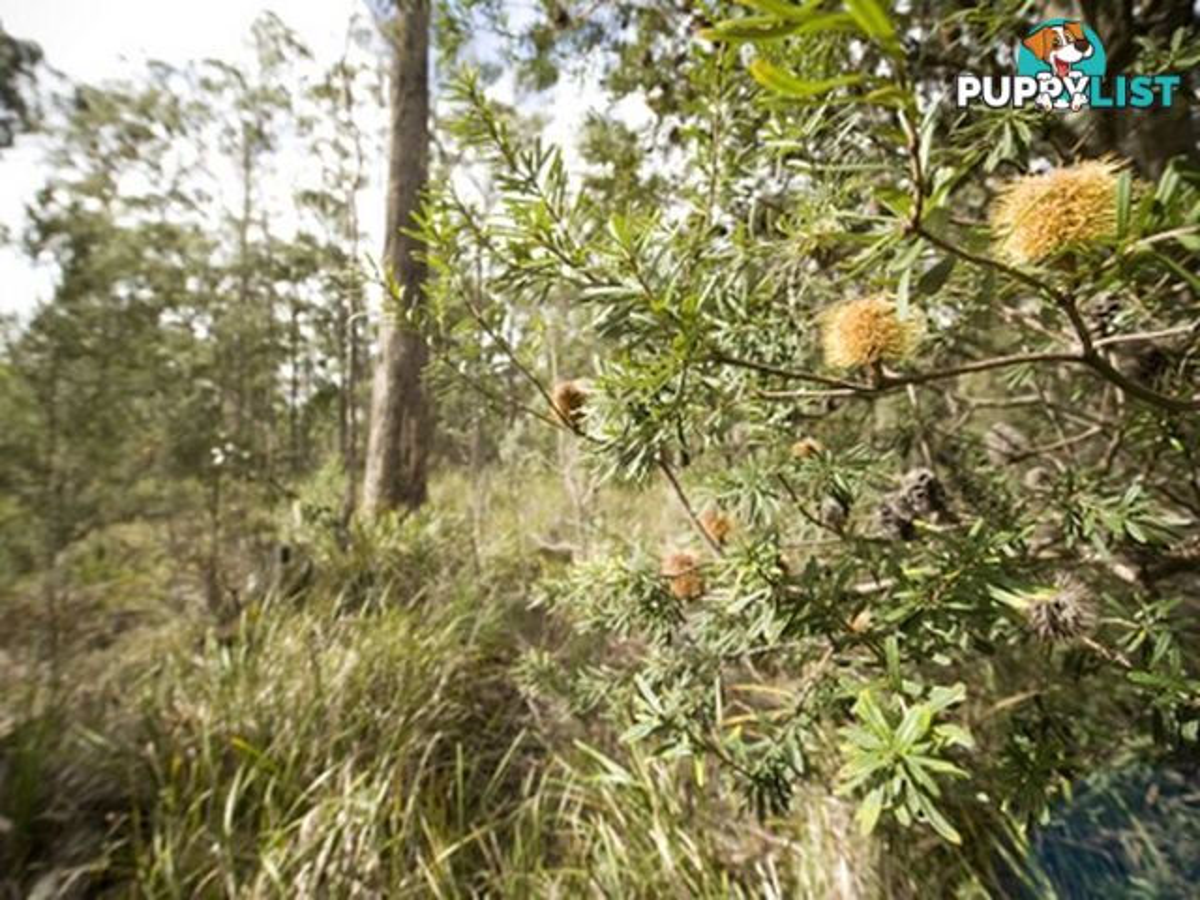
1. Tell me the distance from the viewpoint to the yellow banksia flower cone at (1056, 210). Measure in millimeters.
358 mm.
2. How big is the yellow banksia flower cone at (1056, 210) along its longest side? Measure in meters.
0.077 m.
